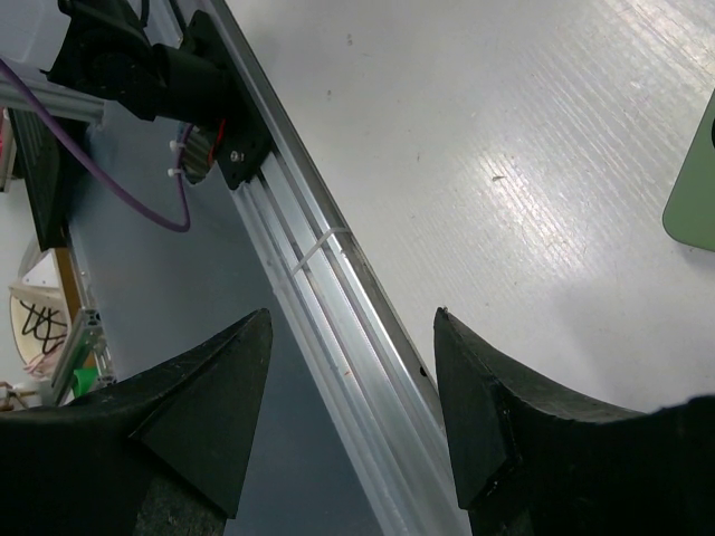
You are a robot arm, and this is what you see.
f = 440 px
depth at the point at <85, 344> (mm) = 724
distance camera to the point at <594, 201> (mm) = 217
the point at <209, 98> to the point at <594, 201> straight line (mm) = 341
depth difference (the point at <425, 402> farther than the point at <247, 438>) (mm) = 167
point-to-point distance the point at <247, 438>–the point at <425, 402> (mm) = 186
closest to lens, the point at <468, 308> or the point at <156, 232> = point at <468, 308>
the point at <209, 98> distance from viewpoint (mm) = 403
